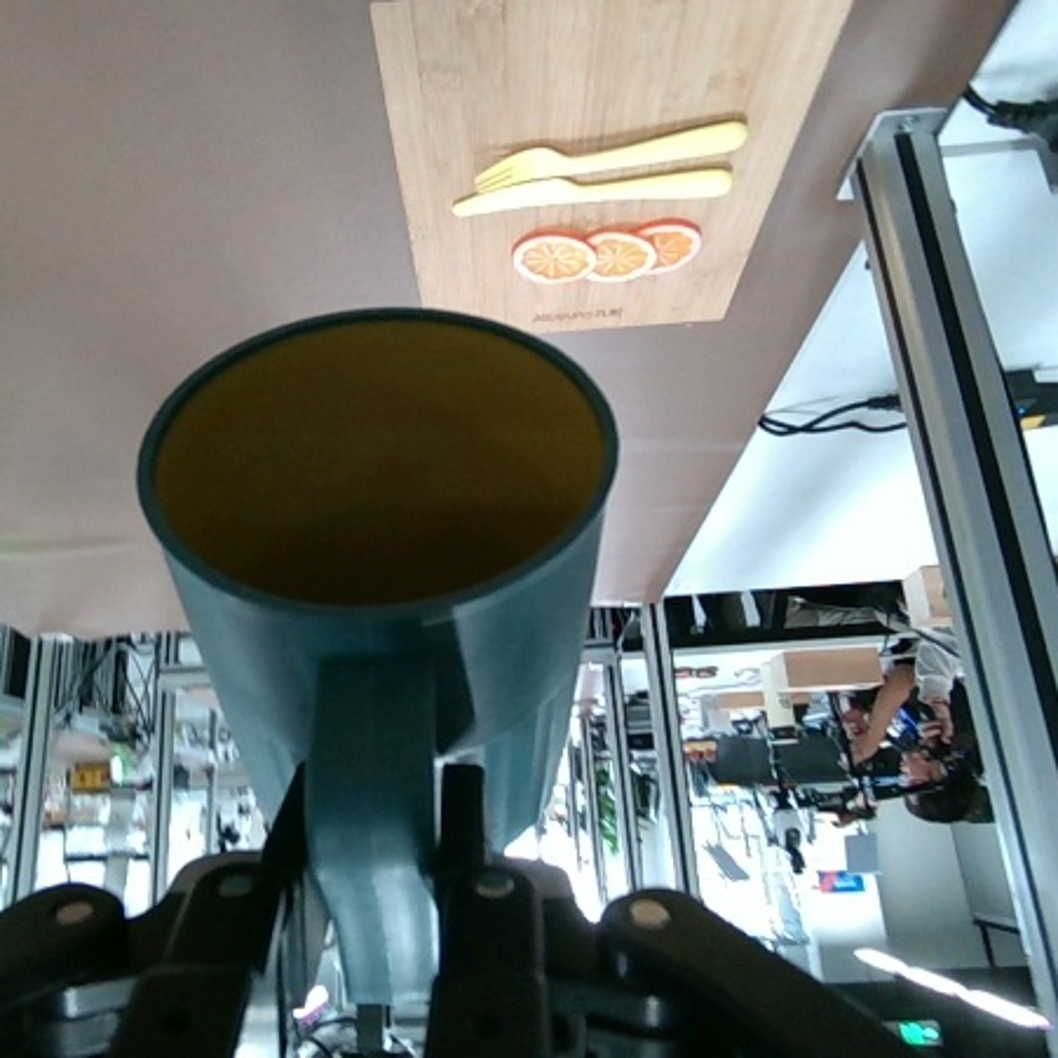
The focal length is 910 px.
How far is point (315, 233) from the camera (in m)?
0.629
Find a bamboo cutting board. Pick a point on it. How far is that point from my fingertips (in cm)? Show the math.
Where the fingertips would meet: at (386, 849), depth: about 16.4 cm
Bamboo cutting board: at (573, 59), depth: about 47.4 cm
Forward = object depth - fingertip depth = 47.4 - 16.4 = 31.0 cm
Right of the fingertips: about 7.8 cm
Down from the fingertips: about -29.6 cm
Total distance = sqrt(forward^2 + right^2 + down^2) = sqrt(31.0^2 + 7.8^2 + (-29.6)^2) = 43.6 cm
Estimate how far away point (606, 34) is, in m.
0.460
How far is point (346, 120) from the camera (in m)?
0.530
